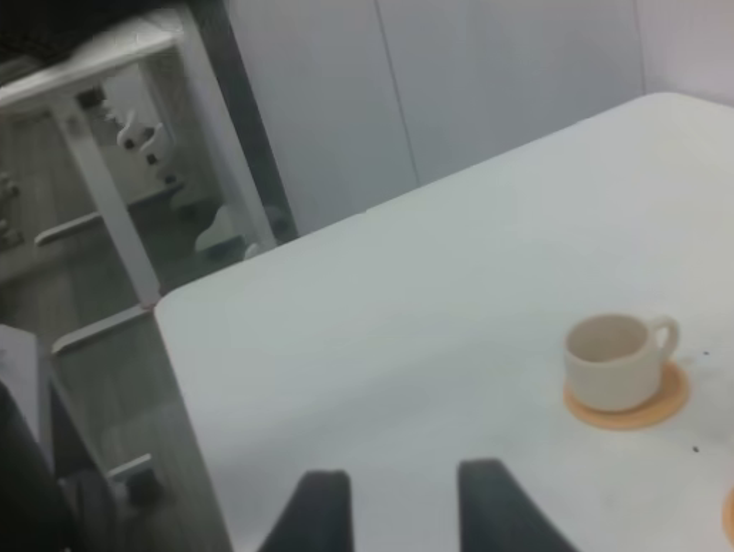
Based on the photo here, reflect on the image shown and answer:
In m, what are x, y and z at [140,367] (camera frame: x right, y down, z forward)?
(-0.616, 0.248, 2.369)

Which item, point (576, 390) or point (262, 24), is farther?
point (262, 24)

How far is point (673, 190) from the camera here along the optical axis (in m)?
0.769

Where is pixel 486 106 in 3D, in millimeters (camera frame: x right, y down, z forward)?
(167, -236, 1212)

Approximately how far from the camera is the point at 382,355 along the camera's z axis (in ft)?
2.147

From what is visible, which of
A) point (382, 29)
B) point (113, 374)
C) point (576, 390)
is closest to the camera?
point (576, 390)

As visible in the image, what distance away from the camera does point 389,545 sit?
0.487 meters

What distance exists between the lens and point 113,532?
0.552 m

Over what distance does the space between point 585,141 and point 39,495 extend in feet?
2.107

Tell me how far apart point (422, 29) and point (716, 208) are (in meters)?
0.629

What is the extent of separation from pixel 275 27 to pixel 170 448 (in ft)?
3.296

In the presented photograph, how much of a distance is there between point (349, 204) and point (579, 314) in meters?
1.024

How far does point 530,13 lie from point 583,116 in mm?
142

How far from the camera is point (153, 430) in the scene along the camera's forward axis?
209.5 centimetres

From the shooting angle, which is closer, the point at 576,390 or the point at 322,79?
the point at 576,390

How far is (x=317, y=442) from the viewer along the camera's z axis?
0.582 meters

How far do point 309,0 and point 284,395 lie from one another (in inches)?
36.62

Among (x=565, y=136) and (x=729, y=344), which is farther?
(x=565, y=136)

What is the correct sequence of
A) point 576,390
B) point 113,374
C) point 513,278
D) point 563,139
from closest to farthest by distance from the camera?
1. point 576,390
2. point 513,278
3. point 563,139
4. point 113,374

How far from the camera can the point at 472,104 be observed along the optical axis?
4.045 ft

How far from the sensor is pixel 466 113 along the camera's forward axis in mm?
1254

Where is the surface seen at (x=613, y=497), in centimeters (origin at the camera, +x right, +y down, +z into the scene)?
(13.5, 12.1, 47.5)

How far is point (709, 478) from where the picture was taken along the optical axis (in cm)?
47.0
